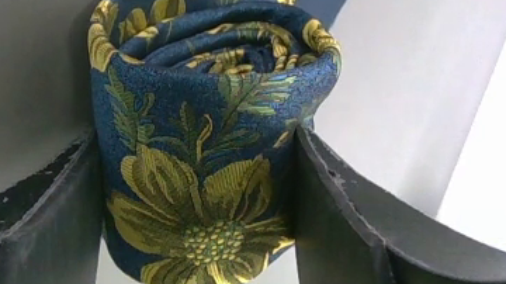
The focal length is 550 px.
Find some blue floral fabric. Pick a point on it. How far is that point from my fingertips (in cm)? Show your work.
Where the fingertips would meet: pixel (198, 137), depth ≈ 14.9 cm
Blue floral fabric: pixel (214, 51), depth ≈ 15.6 cm
Forward = object depth - fingertip depth = 15.6 - 14.9 = 0.7 cm
Right of the fingertips ≈ 0.4 cm
Down from the fingertips ≈ -2.3 cm
Straight-line distance = √(forward² + right² + down²) = √(0.7² + 0.4² + (-2.3)²) = 2.4 cm
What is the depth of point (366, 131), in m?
0.34
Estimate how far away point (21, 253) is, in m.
0.07
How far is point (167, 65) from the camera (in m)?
0.15
